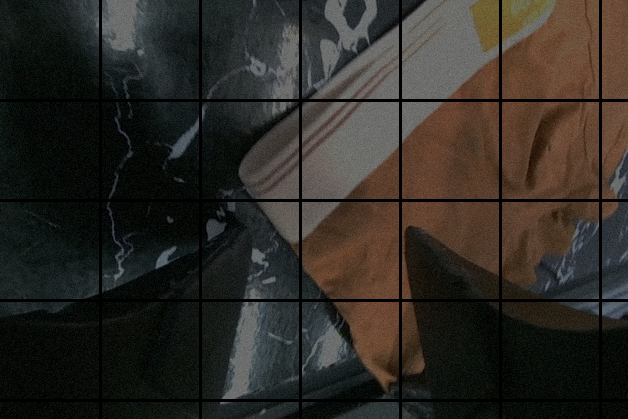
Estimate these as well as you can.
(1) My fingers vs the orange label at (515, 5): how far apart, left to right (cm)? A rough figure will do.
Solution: 8 right
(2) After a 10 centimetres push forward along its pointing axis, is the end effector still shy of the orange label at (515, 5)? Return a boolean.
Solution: false
